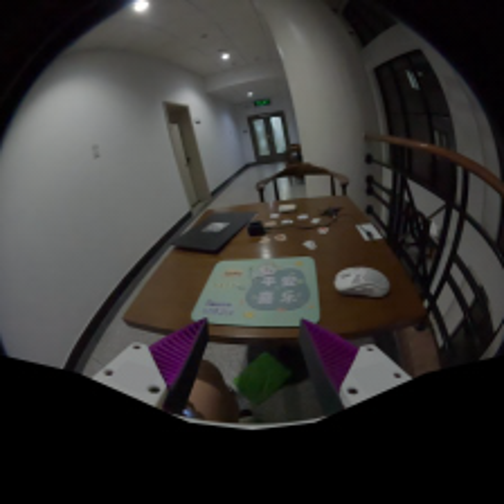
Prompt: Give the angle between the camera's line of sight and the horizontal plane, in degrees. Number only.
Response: 31

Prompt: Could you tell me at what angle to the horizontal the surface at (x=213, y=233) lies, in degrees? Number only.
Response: 1

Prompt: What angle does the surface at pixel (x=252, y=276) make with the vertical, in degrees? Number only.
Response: 89

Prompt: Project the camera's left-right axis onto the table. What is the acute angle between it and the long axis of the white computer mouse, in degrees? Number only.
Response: 22

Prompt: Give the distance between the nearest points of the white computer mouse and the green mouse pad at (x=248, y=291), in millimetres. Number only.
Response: 37

